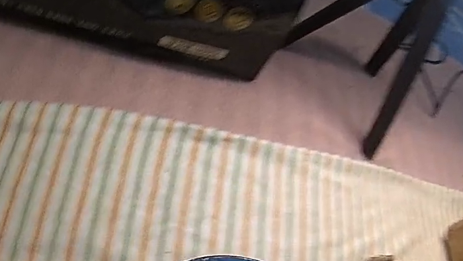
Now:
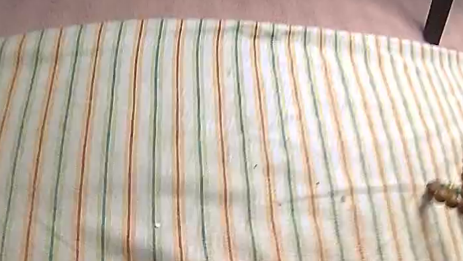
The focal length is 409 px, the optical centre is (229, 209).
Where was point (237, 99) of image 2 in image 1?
[168, 193]
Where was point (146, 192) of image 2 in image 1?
[81, 257]
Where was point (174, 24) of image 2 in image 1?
[134, 118]
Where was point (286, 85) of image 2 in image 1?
[212, 187]
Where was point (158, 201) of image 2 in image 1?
out of view
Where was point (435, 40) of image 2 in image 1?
[370, 154]
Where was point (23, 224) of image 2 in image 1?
out of view
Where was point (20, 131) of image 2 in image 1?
out of view
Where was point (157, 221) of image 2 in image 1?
out of view
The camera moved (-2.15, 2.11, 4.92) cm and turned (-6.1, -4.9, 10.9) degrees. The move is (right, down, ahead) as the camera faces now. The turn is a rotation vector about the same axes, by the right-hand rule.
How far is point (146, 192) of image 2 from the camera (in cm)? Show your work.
Same point in image 1: (81, 257)
Lens distortion: too large to triangulate
Depth by eye: about 14.8 cm
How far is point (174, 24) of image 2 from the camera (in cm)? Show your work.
Same point in image 1: (134, 118)
Lens distortion: too large to triangulate
Depth by eye: about 18.5 cm
